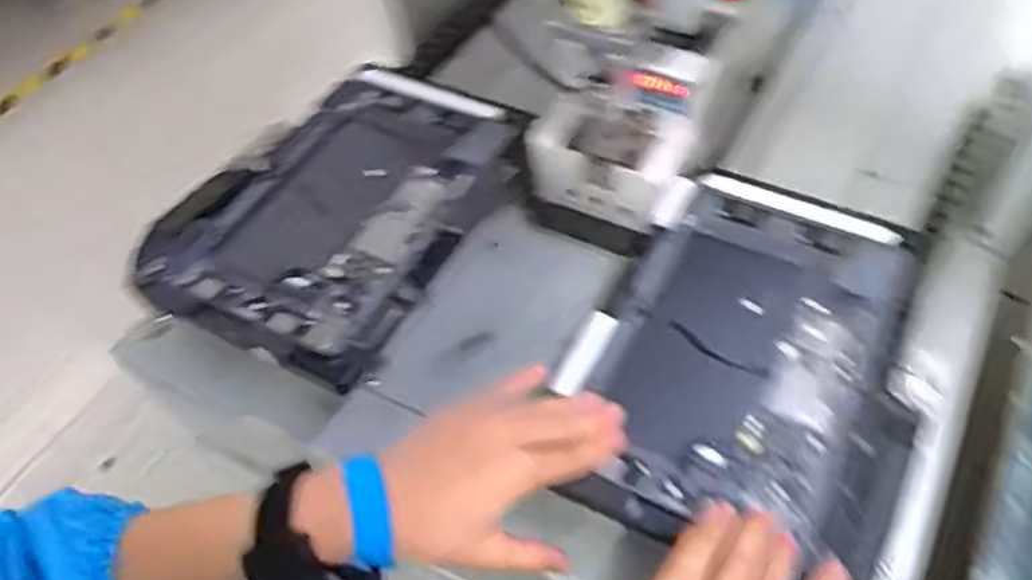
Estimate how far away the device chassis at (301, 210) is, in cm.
62.6
